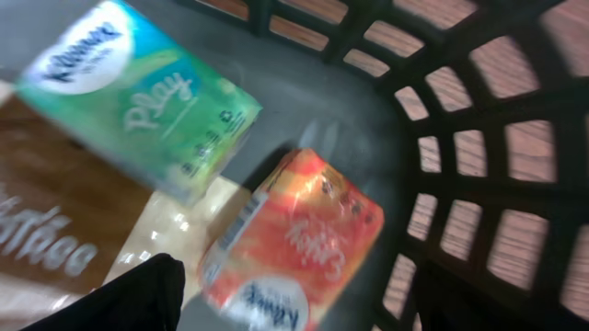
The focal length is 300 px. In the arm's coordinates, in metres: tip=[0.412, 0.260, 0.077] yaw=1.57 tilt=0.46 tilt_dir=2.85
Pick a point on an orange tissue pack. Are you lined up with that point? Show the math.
Orange tissue pack: pixel (294, 244)
Going straight down, the gripper lands at: (283, 246)
Offset right in the picture ≈ 0.004 m
Offset up in the picture ≈ 0.001 m
Picture right, in the arm's axes = (cos(yaw), sin(yaw)) = (cos(1.57), sin(1.57)) = (0.001, 1.000)
Picture up, in the arm's axes = (-sin(yaw), cos(yaw)) = (-1.000, 0.001)
Move = offset right * picture right + offset up * picture up = 0.004 * (0.001, 1.000) + 0.001 * (-1.000, 0.001) = (-0.001, 0.004) m
Target = tip + move = (0.412, 0.260) + (-0.001, 0.004) = (0.411, 0.264) m
Length of the move = sqrt((-0.001)^2 + 0.004^2) = 0.004 m
Lined up (within 0.02 m)? 0.004 < 0.02, so yes
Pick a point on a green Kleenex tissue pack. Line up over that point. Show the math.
Green Kleenex tissue pack: pixel (138, 101)
Going straight down, the gripper lands at: (283, 246)
Offset right in the picture ≈ -0.056 m
Offset up in the picture ≈ 0.058 m
Picture right, in the arm's axes = (cos(yaw), sin(yaw)) = (cos(1.57), sin(1.57)) = (0.001, 1.000)
Picture up, in the arm's axes = (-sin(yaw), cos(yaw)) = (-1.000, 0.001)
Move = offset right * picture right + offset up * picture up = -0.056 * (0.001, 1.000) + 0.058 * (-1.000, 0.001) = (-0.058, -0.056) m
Target = tip + move = (0.412, 0.260) + (-0.058, -0.056) = (0.354, 0.204) m
Length of the move = sqrt((-0.058)^2 + (-0.056)^2) = 0.081 m
Already lined up (within 0.02 m)? 0.081 >= 0.02, so no
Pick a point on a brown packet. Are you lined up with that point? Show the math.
Brown packet: pixel (46, 240)
Going straight down, the gripper lands at: (283, 246)
Offset right in the picture ≈ -0.091 m
Offset up in the picture ≈ 0.004 m
Picture right, in the arm's axes = (cos(yaw), sin(yaw)) = (cos(1.57), sin(1.57)) = (0.001, 1.000)
Picture up, in the arm's axes = (-sin(yaw), cos(yaw)) = (-1.000, 0.001)
Move = offset right * picture right + offset up * picture up = -0.091 * (0.001, 1.000) + 0.004 * (-1.000, 0.001) = (-0.004, -0.091) m
Target = tip + move = (0.412, 0.260) + (-0.004, -0.091) = (0.408, 0.169) m
Length of the move = sqrt((-0.004)^2 + (-0.091)^2) = 0.091 m
Lined up (within 0.02 m)? 0.091 >= 0.02, so no
